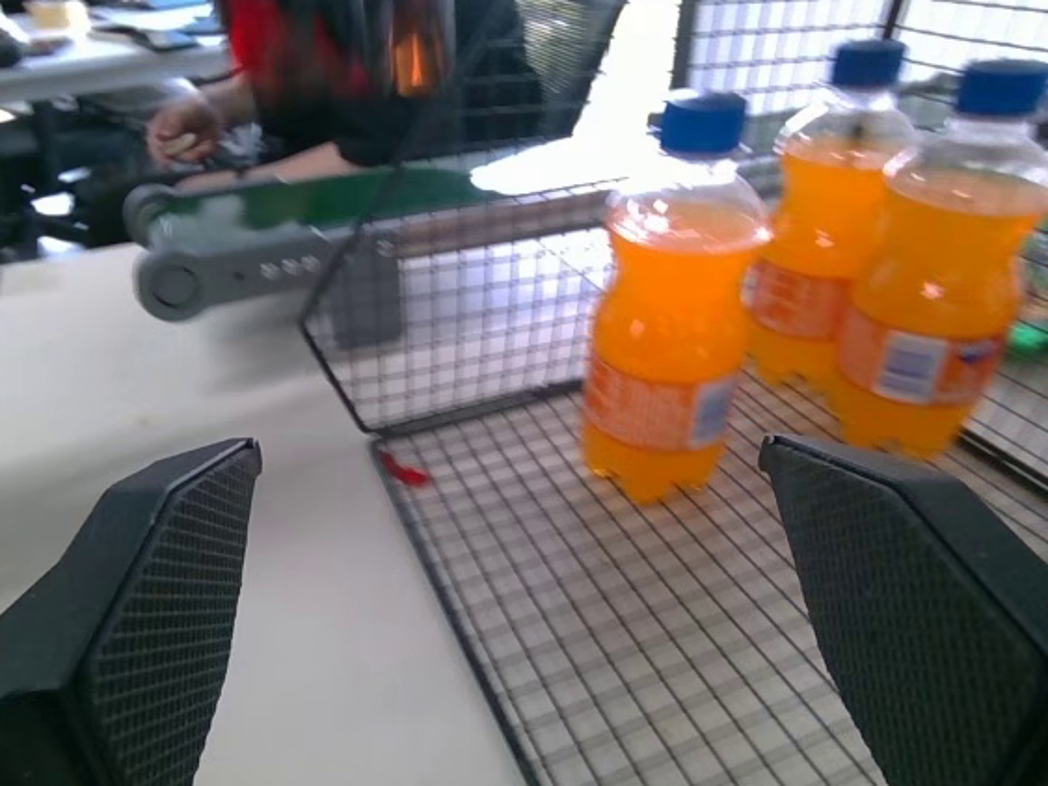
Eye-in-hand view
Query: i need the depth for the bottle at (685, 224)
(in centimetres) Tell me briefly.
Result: The bottle at (685, 224) has a depth from the camera of 26.0cm.
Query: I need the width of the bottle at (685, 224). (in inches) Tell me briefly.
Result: Edge to edge, the bottle at (685, 224) spans 1.9in.
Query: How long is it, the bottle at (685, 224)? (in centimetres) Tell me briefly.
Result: From one end to the other, the bottle at (685, 224) is roughly 16.1cm.
